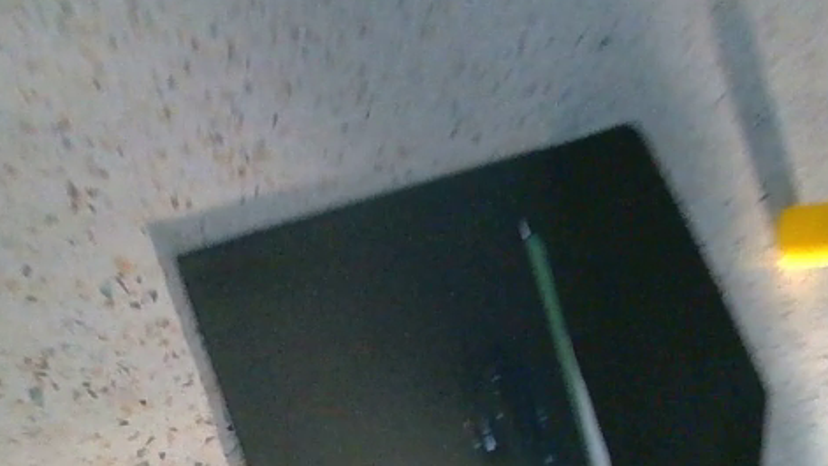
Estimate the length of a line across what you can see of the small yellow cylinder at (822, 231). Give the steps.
Physical size ≈ 2.6 cm
Endpoints: (819, 203), (826, 266)
Apparent size = √((826 − 819)² + (266 − 203)²) = 63 px
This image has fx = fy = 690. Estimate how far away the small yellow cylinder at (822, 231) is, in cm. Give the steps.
Distance from the camera = focal length × physical size ÷ apparent size = 690 × 2.6 ÷ 63 = 28.5 cm
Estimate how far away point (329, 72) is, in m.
0.184
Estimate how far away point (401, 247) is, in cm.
19.4
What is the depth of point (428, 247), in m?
0.198
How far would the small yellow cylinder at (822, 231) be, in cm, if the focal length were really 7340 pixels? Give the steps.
Distance from the camera = focal length × physical size ÷ apparent size = 7340 × 2.6 ÷ 63 = 302.9 cm
